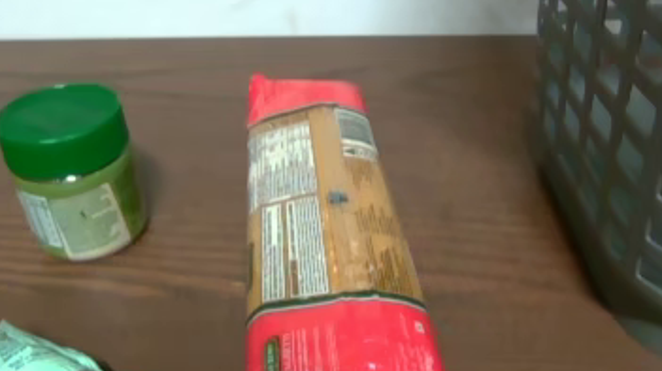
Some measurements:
Teleop here, how wide is the green-lidded jar so I can set the jaws in cm?
6.0
I'd like the distance from the camera to the green-lidded jar. (in cm)
31.8
How much does the green-lidded jar measure along its longest side in cm?
9.9
